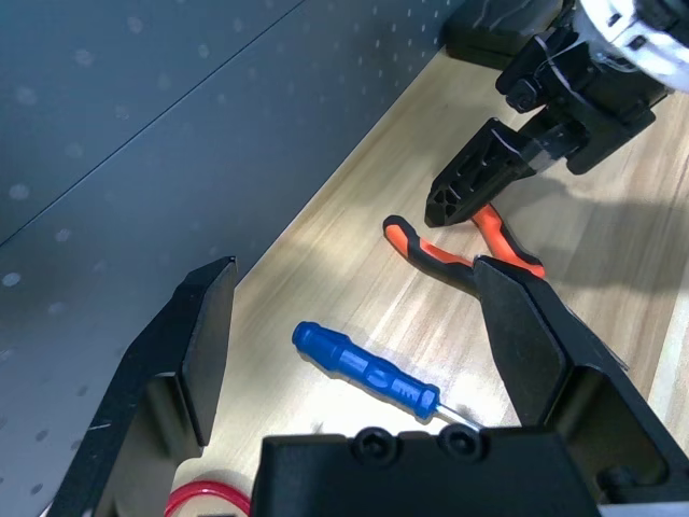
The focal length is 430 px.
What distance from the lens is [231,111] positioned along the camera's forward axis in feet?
0.75

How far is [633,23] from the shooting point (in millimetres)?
161

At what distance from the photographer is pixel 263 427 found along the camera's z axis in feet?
0.79

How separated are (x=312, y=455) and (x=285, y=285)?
0.770ft

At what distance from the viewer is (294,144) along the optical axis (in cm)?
28.4

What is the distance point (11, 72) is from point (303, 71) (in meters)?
0.16

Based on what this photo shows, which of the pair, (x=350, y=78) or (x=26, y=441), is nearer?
(x=26, y=441)

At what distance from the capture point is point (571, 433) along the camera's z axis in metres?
0.09

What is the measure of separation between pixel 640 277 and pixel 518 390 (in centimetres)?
21.0

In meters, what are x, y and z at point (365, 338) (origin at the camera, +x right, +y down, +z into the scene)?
(0.013, 0.048, 0.261)

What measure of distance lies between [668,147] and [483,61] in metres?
0.18

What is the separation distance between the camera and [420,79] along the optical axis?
1.333 feet

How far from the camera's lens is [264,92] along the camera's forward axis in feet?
0.80

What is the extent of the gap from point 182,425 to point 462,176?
0.730 feet

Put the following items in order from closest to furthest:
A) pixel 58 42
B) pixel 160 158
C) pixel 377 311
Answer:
1. pixel 58 42
2. pixel 160 158
3. pixel 377 311

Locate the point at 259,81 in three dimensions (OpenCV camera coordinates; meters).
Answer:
(-0.048, -0.103, 0.237)

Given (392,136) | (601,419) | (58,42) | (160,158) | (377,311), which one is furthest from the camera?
(392,136)

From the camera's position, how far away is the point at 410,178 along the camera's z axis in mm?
335

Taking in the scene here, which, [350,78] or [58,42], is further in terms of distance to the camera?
[350,78]

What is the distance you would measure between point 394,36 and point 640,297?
265 millimetres

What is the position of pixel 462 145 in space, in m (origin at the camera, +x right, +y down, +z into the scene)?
(0.098, -0.097, 0.349)

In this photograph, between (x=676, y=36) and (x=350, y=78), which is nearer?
(x=676, y=36)

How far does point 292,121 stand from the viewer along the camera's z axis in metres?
0.27
